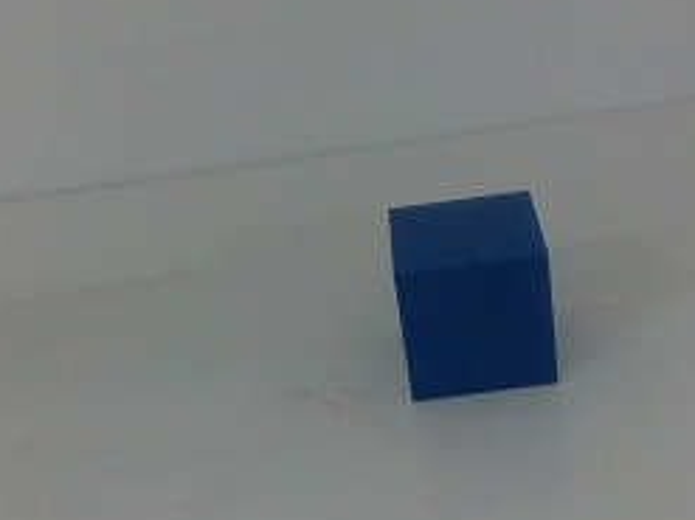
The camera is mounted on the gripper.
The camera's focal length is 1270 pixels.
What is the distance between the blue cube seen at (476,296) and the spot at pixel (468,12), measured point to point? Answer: 24.1 centimeters.
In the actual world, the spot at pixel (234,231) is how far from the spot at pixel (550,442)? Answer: 22.3 centimeters.
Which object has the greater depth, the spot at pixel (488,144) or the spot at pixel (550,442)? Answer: The spot at pixel (488,144).
